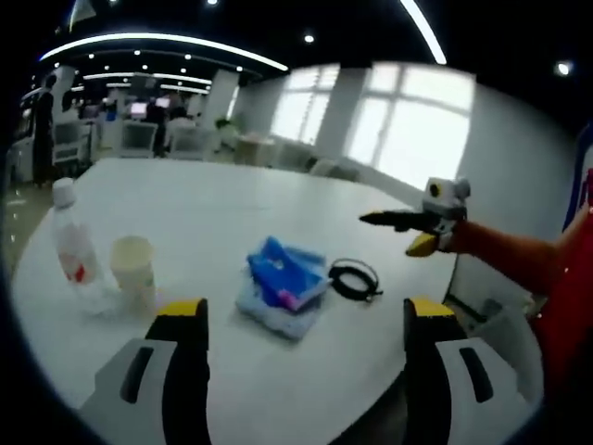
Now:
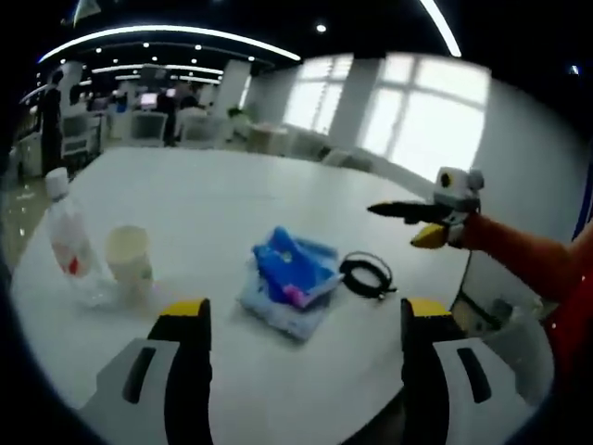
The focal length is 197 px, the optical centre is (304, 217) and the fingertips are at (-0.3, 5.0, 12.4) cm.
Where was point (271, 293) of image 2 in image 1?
[266, 298]
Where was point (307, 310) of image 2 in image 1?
[299, 312]
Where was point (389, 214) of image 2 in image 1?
[379, 223]
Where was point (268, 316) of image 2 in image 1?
[265, 319]
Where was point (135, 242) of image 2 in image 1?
[139, 252]
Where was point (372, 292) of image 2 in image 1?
[359, 295]
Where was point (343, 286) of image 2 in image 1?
[332, 290]
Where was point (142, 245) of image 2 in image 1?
[146, 254]
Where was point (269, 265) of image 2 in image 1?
[262, 272]
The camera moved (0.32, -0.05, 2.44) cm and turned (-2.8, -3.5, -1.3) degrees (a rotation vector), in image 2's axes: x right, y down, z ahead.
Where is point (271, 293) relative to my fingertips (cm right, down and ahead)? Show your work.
Same point in image 1: (266, 298)
Lens distortion: small
With the camera's turn undone = (266, 298) rotated by (2.8, 3.5, 1.3) degrees = (277, 286)
Parallax in y = 286 - 293 = -7 px, too small to triangulate
Depth ≈ 26.5 cm
Right of the camera ≈ -4.6 cm
Down from the camera ≈ 10.9 cm
From the fingertips = (right, down, depth) - fingertips = (-4.6, 10.9, 26.5) - (-0.3, 5.0, 12.4) = (-4.3, 5.9, 14.1) cm
Is that point where the fingertips would close? no
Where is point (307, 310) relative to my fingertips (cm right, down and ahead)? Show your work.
Same point in image 1: (299, 312)
Lens distortion: too large to triangulate
Depth ≈ 25.5 cm
Right of the camera ≈ 0.4 cm
Down from the camera ≈ 13.0 cm
From the fingertips = (right, down, depth) - fingertips = (0.4, 13.0, 25.5) - (-0.3, 5.0, 12.4) = (0.7, 8.0, 13.1) cm
Is that point where the fingertips would close? no
